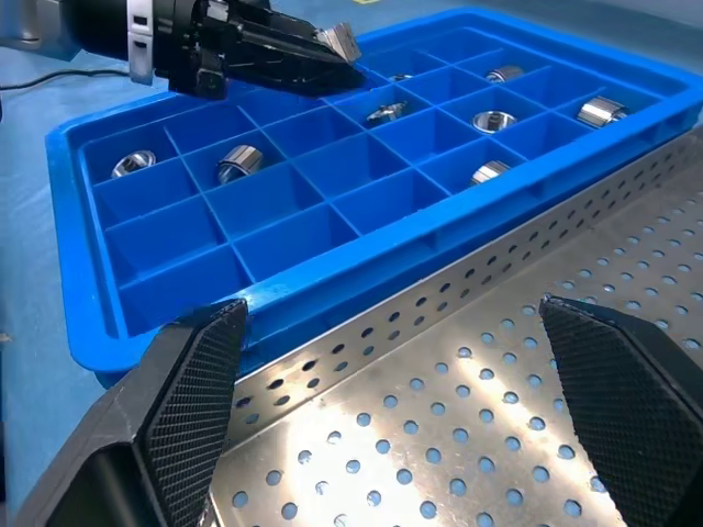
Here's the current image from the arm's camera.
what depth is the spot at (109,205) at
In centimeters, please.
27.8 cm

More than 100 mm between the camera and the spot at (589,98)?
yes

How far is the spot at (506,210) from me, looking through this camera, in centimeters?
22.8 cm

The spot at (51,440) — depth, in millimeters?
211 mm

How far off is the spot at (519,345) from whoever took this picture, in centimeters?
22.1 cm

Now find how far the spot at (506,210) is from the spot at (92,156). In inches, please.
11.0 in

